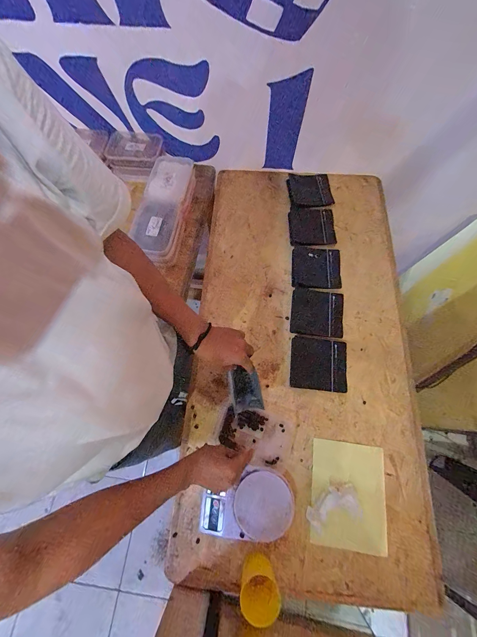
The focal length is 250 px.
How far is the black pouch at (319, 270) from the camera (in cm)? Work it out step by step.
Endpoints: (291, 268), (340, 268)
True span ≈ 14.9 cm
Span in the image = 340 - 291 = 49 px
Distance from the camera = focal length × true span / span in the image = 250 × 14.9 / 49 = 76.0 cm
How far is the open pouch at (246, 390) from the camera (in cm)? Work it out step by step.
Endpoints: (240, 366), (247, 410)
True span ≈ 10.3 cm
Span in the image = √((247 - 240)² + (410 - 366)²) = 45 px
Distance from the camera = focal length × true span / span in the image = 250 × 10.3 / 45 = 57.2 cm
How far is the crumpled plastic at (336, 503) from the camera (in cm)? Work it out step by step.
Endpoints: (306, 516), (357, 498)
True span ≈ 12.2 cm
Span in the image = √((357 - 306)² + (516 - 498)²) = 54 px
Distance from the camera = focal length × true span / span in the image = 250 × 12.2 / 54 = 56.5 cm
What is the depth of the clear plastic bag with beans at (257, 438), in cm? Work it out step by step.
Endpoints: (220, 426), (291, 447)
True span ≈ 18.0 cm
Span in the image = √((291 - 220)² + (447 - 426)²) = 74 px
Distance from the camera = focal length × true span / span in the image = 250 × 18.0 / 74 = 60.8 cm
